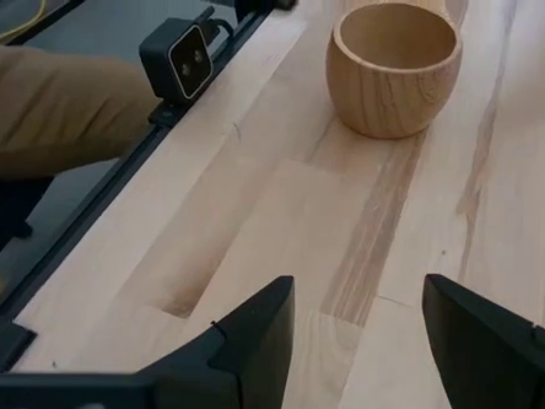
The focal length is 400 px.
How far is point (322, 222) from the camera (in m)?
0.259
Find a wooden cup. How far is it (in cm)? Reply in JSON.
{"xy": [395, 44], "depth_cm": 30.8}
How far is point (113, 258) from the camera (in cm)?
24.3
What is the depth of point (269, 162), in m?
0.288
